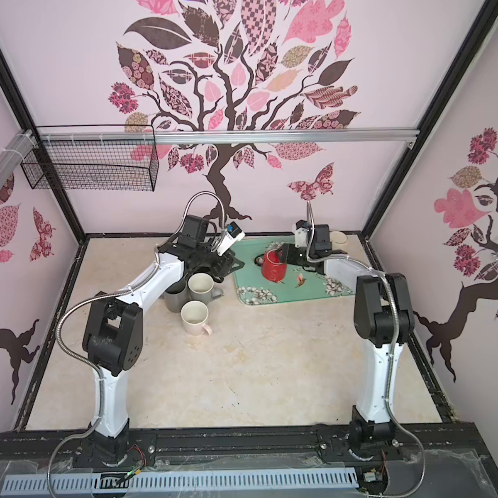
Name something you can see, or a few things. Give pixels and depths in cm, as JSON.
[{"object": "black right corner post", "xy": [463, 62], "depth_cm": 77.9}, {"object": "black wire basket", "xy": [131, 164], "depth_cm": 81.3}]
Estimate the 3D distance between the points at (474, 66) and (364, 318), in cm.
74.5
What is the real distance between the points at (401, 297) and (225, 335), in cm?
51.5
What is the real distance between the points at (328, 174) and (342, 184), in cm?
7.8
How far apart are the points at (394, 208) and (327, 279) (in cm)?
37.8
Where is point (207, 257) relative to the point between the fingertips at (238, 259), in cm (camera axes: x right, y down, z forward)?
-8.9, -0.7, -11.1
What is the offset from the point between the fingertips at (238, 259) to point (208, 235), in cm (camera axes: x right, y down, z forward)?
-8.8, -6.1, -13.1
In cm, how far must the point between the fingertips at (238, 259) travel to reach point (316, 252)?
22.3
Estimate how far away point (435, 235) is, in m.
0.852
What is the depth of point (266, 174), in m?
1.080
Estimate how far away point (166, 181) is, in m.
1.084
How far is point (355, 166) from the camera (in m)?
1.070
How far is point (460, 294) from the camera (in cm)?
82.9
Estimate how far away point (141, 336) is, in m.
0.558
